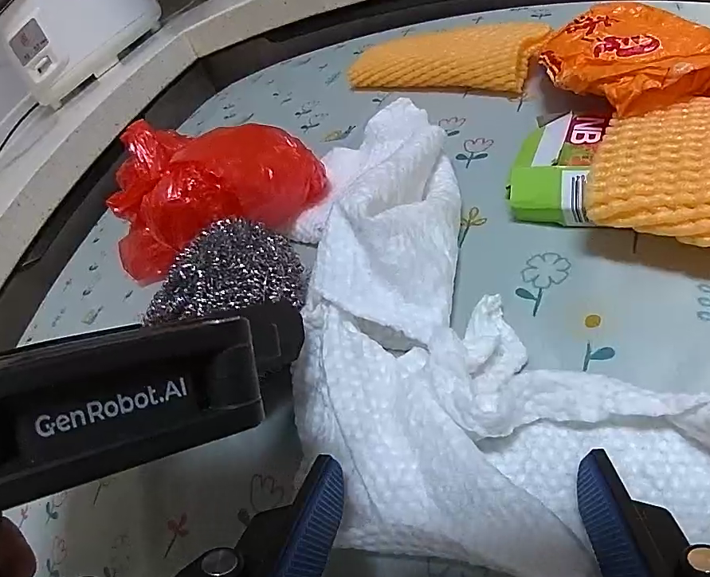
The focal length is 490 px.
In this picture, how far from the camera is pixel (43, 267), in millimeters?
Pixel (43, 267) sits 376 mm from the camera.
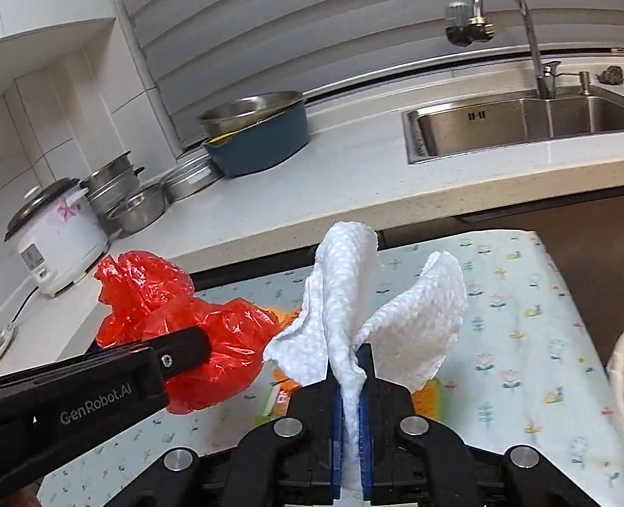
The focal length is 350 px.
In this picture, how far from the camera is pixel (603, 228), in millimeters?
Pixel (603, 228) sits 406 mm from the camera.
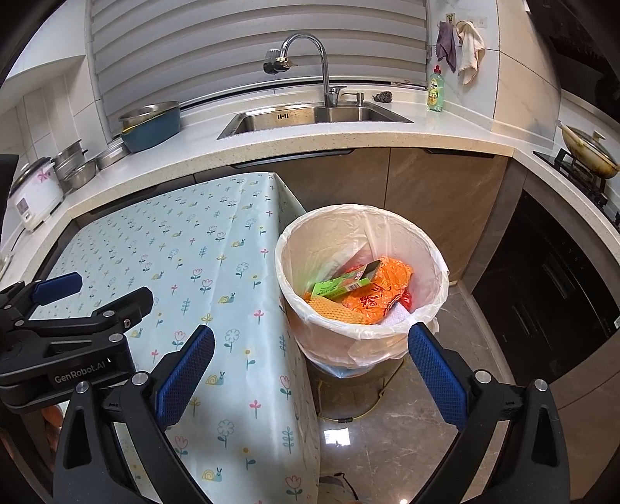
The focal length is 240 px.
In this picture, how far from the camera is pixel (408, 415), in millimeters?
Pixel (408, 415) sits 729 mm from the camera.
